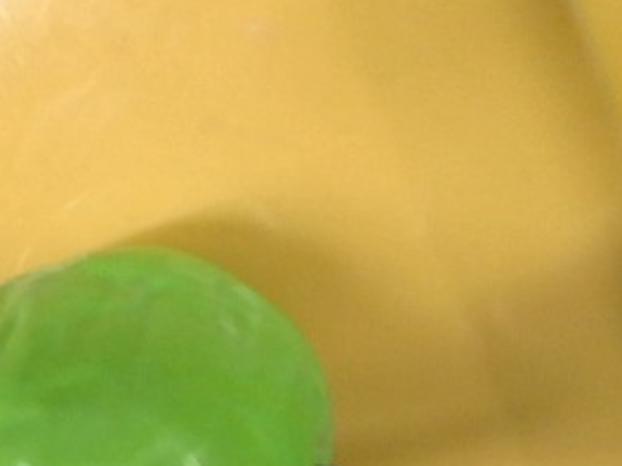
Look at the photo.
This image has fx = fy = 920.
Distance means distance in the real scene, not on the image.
[request] Straight-line distance, the point at [166, 460] to the point at [361, 5]?
[reply] 9.4 centimetres.
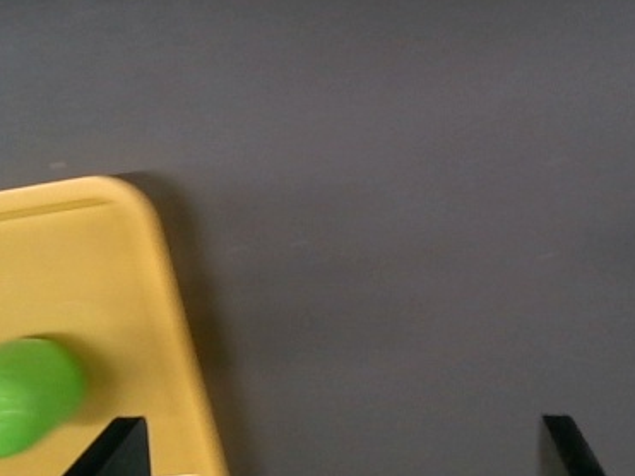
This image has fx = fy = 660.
[request] Straight-line distance, the point at [185, 411] to the point at [7, 285]?
[reply] 15.5 centimetres.
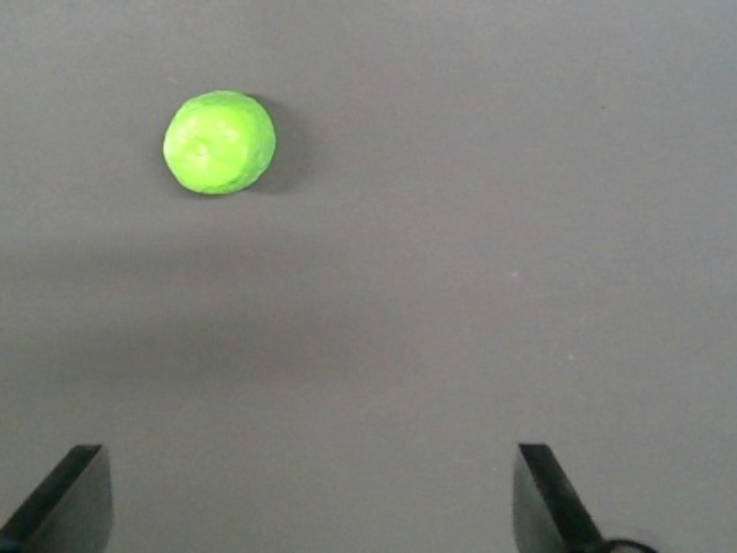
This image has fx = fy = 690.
[request] Straight-line distance, the point at [588, 479] to the point at [196, 184]?
[reply] 41.3 centimetres.
